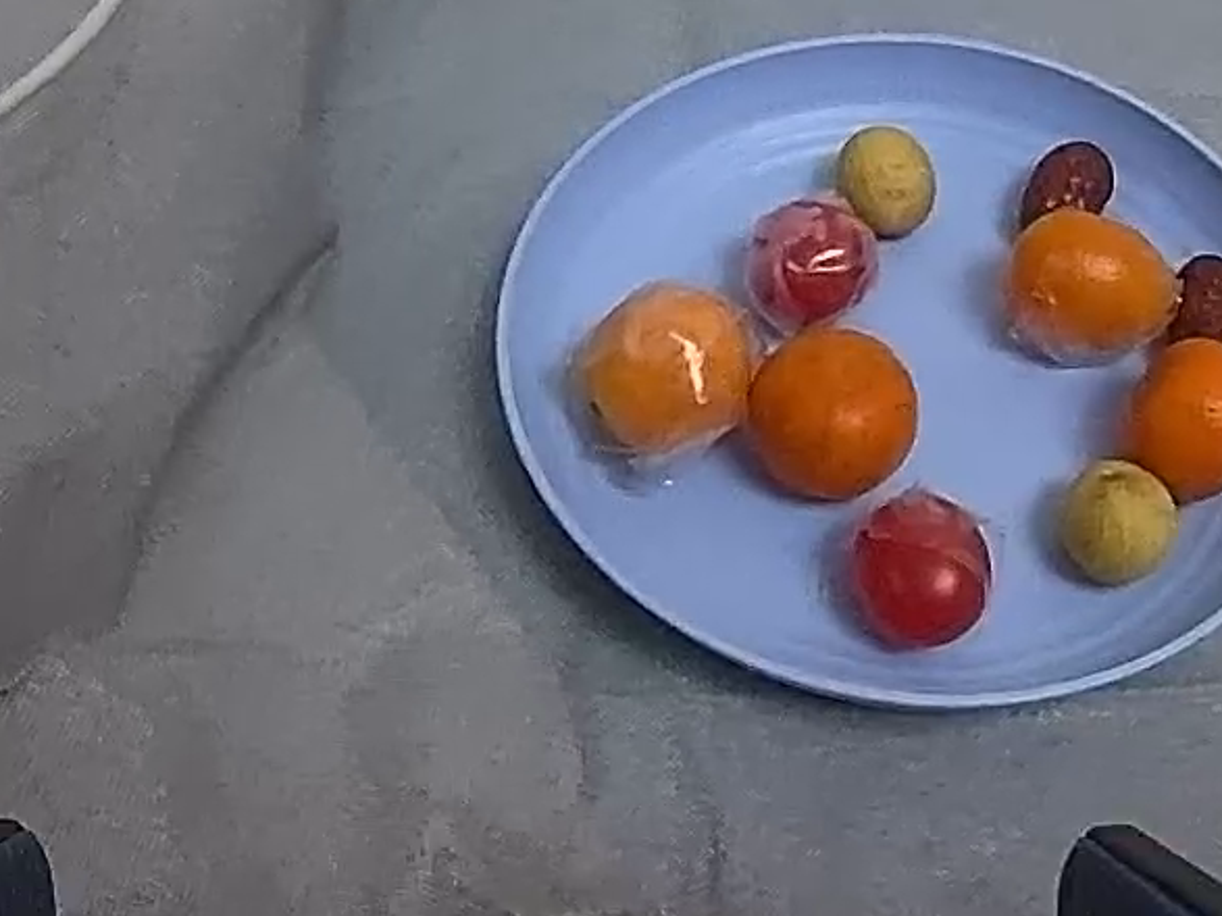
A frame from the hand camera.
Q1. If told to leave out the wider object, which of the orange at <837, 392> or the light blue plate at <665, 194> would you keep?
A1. the orange

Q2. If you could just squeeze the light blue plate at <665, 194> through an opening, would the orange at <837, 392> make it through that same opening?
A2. yes

